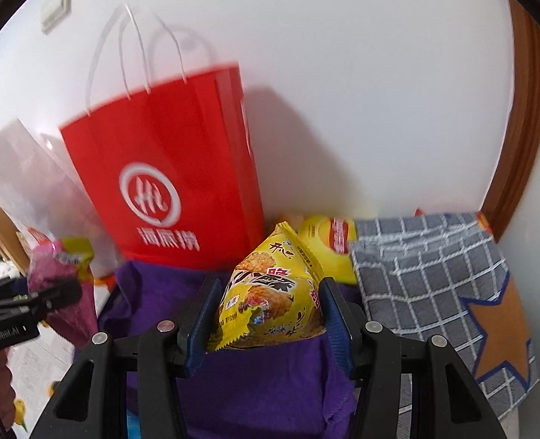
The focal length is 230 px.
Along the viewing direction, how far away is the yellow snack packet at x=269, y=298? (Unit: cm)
The depth is 8.1 cm.
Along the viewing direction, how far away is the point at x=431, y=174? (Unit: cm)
The depth is 30.7 cm.
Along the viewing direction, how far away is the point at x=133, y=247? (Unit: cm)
The depth is 30.2 cm.
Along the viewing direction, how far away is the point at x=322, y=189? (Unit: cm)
The depth is 34.2 cm.
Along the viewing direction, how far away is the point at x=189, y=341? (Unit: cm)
The depth is 6.5 cm.
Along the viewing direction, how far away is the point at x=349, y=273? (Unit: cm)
The depth is 28.3 cm.
